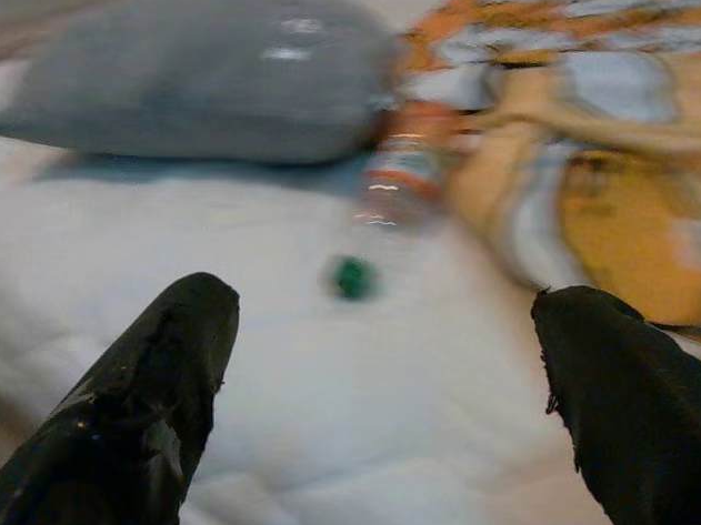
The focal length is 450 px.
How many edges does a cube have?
A cube has twelve edges.
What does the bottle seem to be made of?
It seems to be made of clear plastic.
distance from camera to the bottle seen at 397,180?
13.3 inches.
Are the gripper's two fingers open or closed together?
The two fingers are open, with a wide gap between them.
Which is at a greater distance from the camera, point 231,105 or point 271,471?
Point 231,105.
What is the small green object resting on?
A white, cloth-like surface
